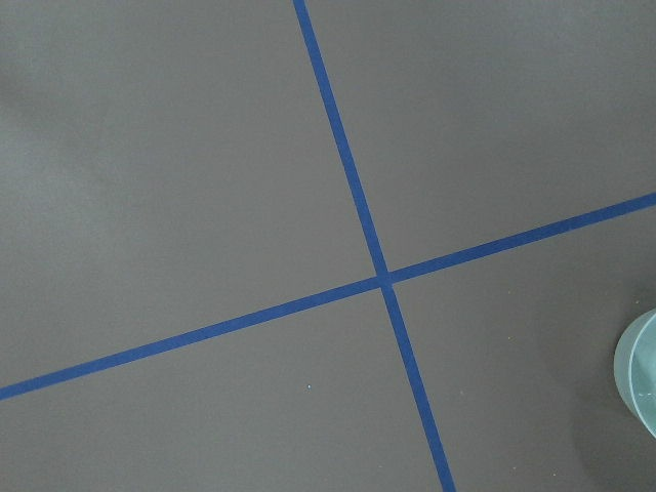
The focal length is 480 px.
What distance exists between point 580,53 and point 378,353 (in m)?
0.312

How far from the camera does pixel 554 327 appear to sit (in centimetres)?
39.3

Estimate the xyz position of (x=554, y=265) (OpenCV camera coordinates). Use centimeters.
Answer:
(18.9, 1.5, 39.7)

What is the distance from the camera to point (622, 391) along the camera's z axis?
1.212 feet

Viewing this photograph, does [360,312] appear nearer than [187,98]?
Yes

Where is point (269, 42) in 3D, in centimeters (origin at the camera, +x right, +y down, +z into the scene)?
(-5.4, -18.7, 43.2)

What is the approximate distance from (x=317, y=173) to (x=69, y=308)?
251mm

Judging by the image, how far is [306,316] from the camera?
0.408 metres

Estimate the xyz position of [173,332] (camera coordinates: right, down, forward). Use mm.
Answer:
(-135, 74, 415)

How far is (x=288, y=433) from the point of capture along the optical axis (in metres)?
0.401

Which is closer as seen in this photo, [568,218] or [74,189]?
[568,218]

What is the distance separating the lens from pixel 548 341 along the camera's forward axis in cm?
39.3

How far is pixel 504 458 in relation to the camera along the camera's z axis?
0.387 metres

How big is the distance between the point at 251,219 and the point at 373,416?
7.78 inches

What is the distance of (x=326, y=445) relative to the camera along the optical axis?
0.398 meters

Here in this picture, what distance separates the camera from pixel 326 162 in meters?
0.418

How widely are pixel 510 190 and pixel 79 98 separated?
1.306 feet

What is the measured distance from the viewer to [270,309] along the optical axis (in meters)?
0.411

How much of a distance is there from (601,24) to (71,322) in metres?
0.534

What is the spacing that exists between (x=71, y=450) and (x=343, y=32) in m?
0.441
